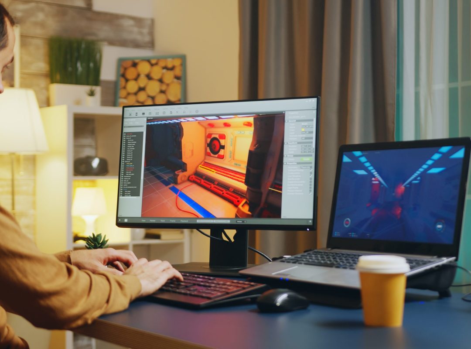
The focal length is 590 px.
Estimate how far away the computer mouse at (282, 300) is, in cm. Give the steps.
Endpoints: (256, 300), (308, 300)
Physical size ≈ 9.5 cm
Size in the image = 308 - 256 = 52 px
Distance = focal length · physical size / size in the image = 590 · 9.5 / 52 = 107.8 cm
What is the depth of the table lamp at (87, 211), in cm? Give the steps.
Endpoints: (87, 186), (87, 236)
Physical size ≈ 25.2 cm
Size in the image = 236 - 186 = 50 px
Distance = focal length · physical size / size in the image = 590 · 25.2 / 50 = 297.4 cm
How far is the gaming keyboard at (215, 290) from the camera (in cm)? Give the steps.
Endpoints: (148, 298), (267, 287)
Physical size ≈ 23.6 cm
Size in the image = √((267 - 148)² + (298 - 287)²) = 120 px
Distance = focal length · physical size / size in the image = 590 · 23.6 / 120 = 116.0 cm
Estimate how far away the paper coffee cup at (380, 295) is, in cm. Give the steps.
Endpoints: (383, 255), (383, 327)
Physical size ≈ 11.4 cm
Size in the image = 327 - 255 = 72 px
Distance = focal length · physical size / size in the image = 590 · 11.4 / 72 = 93.4 cm
